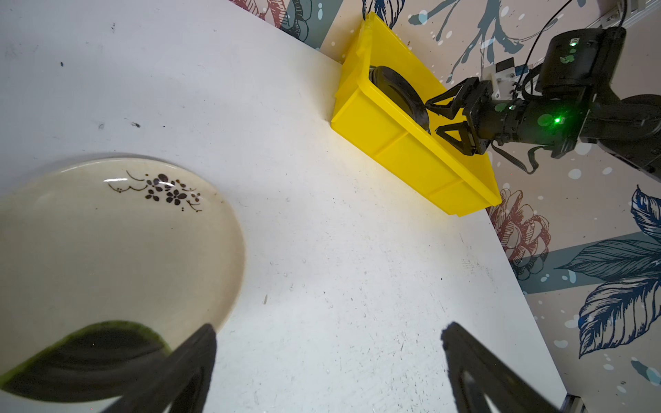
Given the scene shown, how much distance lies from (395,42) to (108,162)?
495 mm

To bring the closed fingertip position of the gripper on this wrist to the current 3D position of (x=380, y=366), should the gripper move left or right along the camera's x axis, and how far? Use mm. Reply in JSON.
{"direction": "right", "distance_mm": 60}

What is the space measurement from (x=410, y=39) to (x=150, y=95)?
1.679 ft

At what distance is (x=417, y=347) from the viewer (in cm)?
30.8

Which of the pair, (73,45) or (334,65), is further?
(334,65)

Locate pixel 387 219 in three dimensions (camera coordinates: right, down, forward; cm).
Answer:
(9.4, 2.6, 37.6)

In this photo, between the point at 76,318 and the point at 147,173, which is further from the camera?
the point at 147,173

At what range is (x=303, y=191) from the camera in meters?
0.296

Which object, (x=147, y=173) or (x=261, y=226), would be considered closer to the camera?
(x=147, y=173)

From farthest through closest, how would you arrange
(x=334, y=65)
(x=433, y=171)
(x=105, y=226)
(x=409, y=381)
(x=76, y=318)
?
(x=334, y=65) > (x=433, y=171) > (x=409, y=381) > (x=105, y=226) > (x=76, y=318)

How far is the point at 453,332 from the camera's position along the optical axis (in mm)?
88

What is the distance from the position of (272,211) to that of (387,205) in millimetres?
208

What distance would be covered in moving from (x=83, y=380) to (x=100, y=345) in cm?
1.8

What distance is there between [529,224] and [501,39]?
45.0 centimetres

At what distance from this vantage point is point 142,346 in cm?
15.6

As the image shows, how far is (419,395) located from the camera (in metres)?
0.280

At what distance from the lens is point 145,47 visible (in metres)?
0.247

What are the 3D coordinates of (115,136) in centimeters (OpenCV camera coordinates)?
(-18.4, -5.2, 20.0)

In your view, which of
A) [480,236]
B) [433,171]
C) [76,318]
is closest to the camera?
[76,318]

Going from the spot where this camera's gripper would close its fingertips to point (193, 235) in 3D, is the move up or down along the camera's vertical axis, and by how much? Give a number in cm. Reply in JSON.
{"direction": "up", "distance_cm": 2.3}

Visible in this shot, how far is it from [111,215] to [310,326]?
192 millimetres

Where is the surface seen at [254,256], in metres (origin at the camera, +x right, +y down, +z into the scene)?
(-0.074, 0.050, 0.229)

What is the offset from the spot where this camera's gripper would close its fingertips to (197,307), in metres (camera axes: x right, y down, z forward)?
(-0.105, 0.029, 0.092)

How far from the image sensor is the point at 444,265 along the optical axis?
16.62 inches

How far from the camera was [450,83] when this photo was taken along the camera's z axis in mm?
645

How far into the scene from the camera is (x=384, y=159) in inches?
16.12

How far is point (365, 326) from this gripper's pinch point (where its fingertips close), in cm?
20.3
